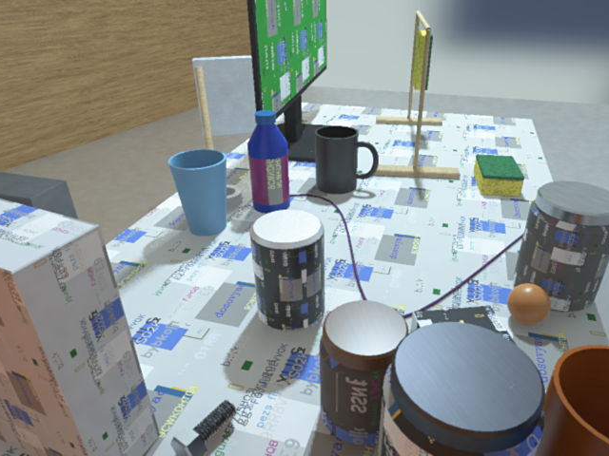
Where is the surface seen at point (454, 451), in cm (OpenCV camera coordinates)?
(7.3, 10.8, 21.7)

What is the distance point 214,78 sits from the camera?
1799mm

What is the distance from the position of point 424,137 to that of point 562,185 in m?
0.553

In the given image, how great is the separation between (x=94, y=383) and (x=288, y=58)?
0.665 m

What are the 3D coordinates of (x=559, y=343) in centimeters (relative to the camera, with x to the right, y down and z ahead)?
(26.0, 11.7, 45.0)

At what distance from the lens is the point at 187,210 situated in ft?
2.100

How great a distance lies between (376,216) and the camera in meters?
0.697

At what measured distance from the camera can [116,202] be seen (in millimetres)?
2632

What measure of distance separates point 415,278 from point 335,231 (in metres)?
0.152

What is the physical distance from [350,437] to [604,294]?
1155mm

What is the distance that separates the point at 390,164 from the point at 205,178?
15.97 inches

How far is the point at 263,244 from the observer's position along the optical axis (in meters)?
0.432

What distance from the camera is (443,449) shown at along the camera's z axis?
21.9 cm

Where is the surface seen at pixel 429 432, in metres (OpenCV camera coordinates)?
(0.061, 0.100, 0.220)

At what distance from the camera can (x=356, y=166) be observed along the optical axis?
0.765 metres

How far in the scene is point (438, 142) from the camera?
0.986 m

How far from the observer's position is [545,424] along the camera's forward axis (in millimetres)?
282

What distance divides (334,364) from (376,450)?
0.088 meters
